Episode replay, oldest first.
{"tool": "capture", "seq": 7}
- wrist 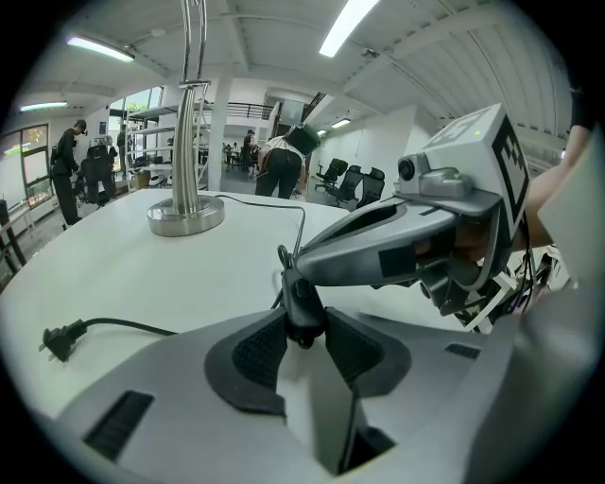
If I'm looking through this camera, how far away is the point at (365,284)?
~7.9 centimetres
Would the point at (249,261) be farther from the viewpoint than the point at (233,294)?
yes
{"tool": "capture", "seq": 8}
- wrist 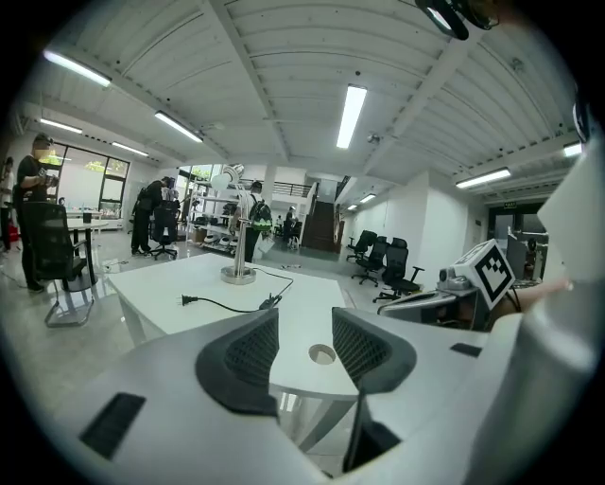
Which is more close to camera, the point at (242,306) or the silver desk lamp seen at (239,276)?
the point at (242,306)
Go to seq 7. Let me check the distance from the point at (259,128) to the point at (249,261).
~457.5 centimetres
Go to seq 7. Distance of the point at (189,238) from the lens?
~18.8 centimetres
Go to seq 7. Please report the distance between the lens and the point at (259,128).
~330.0 centimetres
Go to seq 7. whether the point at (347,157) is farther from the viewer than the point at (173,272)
yes
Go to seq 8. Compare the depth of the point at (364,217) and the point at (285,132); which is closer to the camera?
the point at (285,132)
